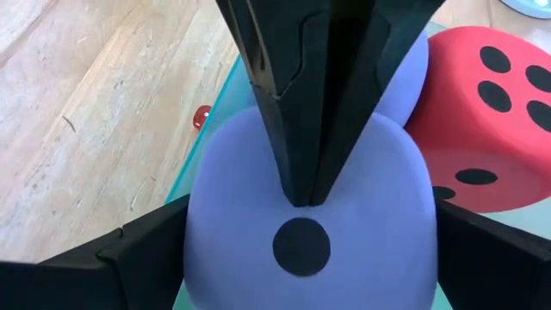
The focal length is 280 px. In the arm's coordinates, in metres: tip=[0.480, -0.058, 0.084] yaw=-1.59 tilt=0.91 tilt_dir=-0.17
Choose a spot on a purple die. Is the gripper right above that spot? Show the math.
Purple die: pixel (378, 189)
Going straight down, the gripper lands at: (304, 205)
Gap right in the picture: about 0.015 m
Gap up in the picture: about -0.005 m (measured in the arm's xy plane; from this camera angle, the point appears above the landing spot)
Picture right, in the arm's axes = (cos(yaw), sin(yaw)) = (cos(-1.59), sin(-1.59)) = (-0.019, -1.000)
Picture up, in the arm's axes = (-sin(yaw), cos(yaw)) = (1.000, -0.019)
Move = gap right * picture right + gap up * picture up = 0.015 * (-0.019, -1.000) + (-0.005) * (1.000, -0.019) = (-0.005, -0.015) m
Target = tip + move = (0.480, -0.058) + (-0.005, -0.015) = (0.475, -0.073) m
Length of the move = sqrt((-0.005)^2 + (-0.015)^2) = 0.016 m
Lined up (within 0.02 m)? 0.016 < 0.02, so yes
